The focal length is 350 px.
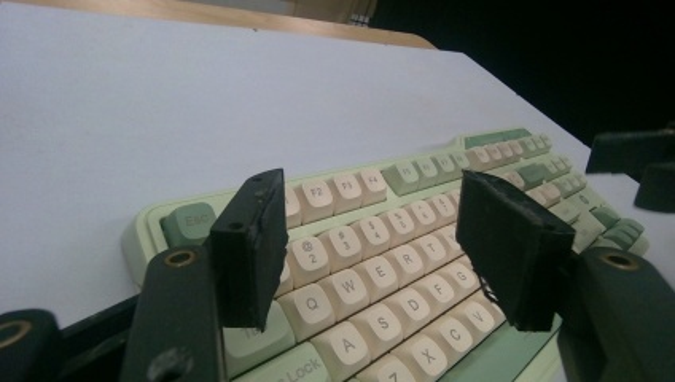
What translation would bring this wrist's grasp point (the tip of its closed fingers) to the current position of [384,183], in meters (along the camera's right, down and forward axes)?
(0.016, -0.006, 0.079)

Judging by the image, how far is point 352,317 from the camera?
5.39 inches

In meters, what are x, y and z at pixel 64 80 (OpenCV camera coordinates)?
(-0.168, -0.068, 0.211)

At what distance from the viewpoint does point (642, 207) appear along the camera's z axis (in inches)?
6.67

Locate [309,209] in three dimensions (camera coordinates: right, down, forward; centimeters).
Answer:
(-1.3, 0.8, 15.8)

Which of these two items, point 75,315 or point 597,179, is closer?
point 75,315

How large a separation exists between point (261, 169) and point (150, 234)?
0.097 m

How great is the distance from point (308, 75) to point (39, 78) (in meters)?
0.202

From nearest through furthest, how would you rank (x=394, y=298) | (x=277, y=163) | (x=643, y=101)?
(x=394, y=298) < (x=277, y=163) < (x=643, y=101)

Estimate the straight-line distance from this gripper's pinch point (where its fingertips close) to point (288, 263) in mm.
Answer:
48

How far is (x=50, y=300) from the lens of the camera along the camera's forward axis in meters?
0.129

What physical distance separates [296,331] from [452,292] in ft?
0.259

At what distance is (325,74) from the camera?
34.9 cm

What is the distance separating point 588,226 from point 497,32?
992 mm

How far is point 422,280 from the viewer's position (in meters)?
0.162

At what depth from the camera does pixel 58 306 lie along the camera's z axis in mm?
128

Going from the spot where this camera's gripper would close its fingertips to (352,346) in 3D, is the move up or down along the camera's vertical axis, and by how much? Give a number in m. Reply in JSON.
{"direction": "down", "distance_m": 0.054}

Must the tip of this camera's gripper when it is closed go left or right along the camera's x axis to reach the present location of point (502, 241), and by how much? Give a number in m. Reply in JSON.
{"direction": "right", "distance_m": 0.028}

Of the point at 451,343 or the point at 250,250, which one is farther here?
the point at 451,343

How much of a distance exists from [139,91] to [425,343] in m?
0.229

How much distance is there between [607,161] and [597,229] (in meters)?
0.085

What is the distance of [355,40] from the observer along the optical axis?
494 mm

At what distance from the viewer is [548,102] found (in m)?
0.895

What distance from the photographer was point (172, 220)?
0.128m

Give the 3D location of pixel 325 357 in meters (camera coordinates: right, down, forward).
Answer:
(-0.004, 0.057, 0.119)

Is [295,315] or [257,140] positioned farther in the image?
[257,140]

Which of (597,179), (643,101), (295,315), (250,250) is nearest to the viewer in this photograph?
(250,250)
